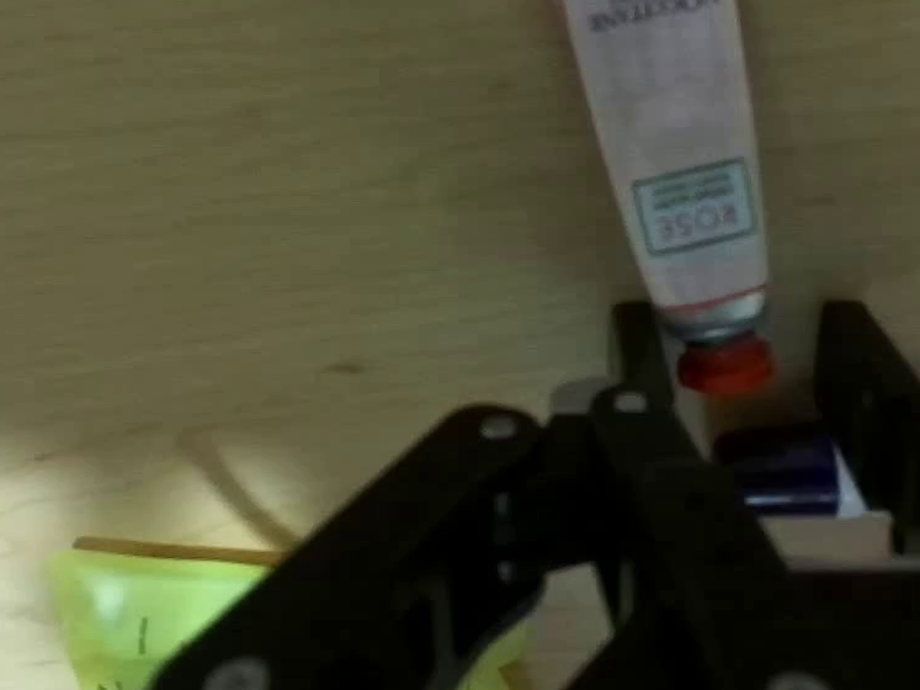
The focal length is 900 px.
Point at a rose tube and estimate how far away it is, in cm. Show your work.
Location: (664, 102)
Edge pixels: (606, 165), (753, 131)
Size in the image = sqrt((753 - 606)**2 + (165 - 131)**2) = 151 px
Physical size ~ 2.5 cm
Distance = focal length * physical size / size in the image = 900 * 2.5 / 151 = 14.9 cm
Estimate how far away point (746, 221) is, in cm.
15.8
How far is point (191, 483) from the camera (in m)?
0.19
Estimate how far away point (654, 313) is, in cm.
16.4
